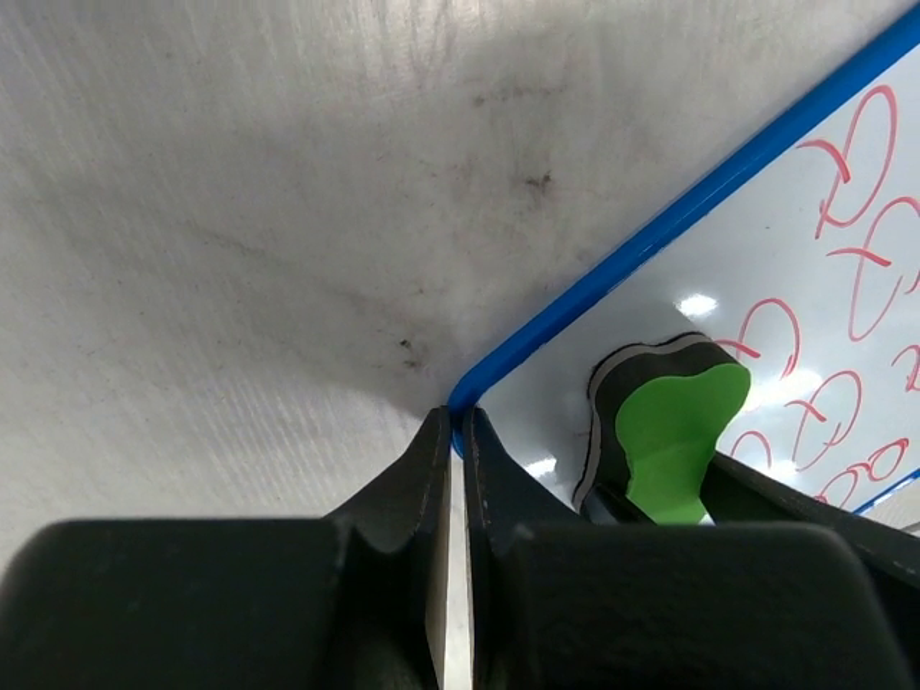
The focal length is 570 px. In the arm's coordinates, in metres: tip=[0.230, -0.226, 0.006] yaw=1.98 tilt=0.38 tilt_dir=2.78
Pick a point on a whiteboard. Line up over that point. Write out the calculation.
Whiteboard: at (797, 273)
Going straight down, the gripper lands at: (439, 414)
Offset right in the picture: about 0.102 m
Offset up in the picture: about 0.030 m
Picture right, in the arm's axes = (cos(yaw), sin(yaw)) = (cos(1.98), sin(1.98)) = (-0.398, 0.917)
Picture up, in the arm's axes = (-sin(yaw), cos(yaw)) = (-0.917, -0.398)
Move = offset right * picture right + offset up * picture up = 0.102 * (-0.398, 0.917) + 0.030 * (-0.917, -0.398) = (-0.068, 0.082) m
Target = tip + move = (0.230, -0.226) + (-0.068, 0.082) = (0.162, -0.144) m
Length of the move = sqrt((-0.068)^2 + 0.082^2) = 0.107 m
Lined up before moving (within 0.02 m)? 0.107 >= 0.02, so no
